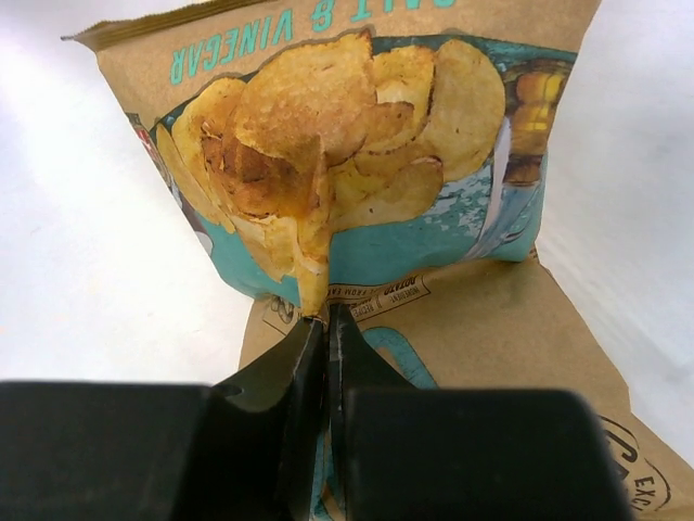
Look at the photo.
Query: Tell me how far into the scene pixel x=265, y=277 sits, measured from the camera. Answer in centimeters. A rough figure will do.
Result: 14 centimeters or so.
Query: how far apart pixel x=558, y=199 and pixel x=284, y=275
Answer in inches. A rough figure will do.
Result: Around 6 inches, point to point.
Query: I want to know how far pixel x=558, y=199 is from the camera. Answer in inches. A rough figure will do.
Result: Around 8 inches.
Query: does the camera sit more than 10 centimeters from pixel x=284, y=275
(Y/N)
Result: Y
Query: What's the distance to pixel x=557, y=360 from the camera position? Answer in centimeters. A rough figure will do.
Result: Roughly 19 centimeters.
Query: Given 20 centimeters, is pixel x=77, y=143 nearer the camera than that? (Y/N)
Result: N
